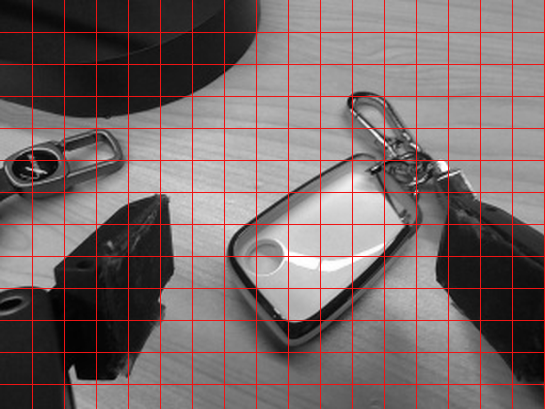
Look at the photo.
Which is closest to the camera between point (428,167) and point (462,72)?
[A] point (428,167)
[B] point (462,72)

A

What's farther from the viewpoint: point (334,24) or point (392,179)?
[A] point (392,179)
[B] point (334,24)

B

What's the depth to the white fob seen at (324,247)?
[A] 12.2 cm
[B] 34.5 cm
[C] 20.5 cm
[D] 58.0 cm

A

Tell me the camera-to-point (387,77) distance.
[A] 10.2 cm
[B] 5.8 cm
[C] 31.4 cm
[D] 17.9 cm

D

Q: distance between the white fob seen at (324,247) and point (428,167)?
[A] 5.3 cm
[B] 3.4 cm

A

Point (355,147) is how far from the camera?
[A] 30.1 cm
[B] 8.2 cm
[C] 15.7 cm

C

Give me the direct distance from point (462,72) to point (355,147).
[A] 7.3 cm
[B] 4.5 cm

A

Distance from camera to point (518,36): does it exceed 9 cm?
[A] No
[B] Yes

B

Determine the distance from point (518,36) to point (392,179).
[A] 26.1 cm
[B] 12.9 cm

B

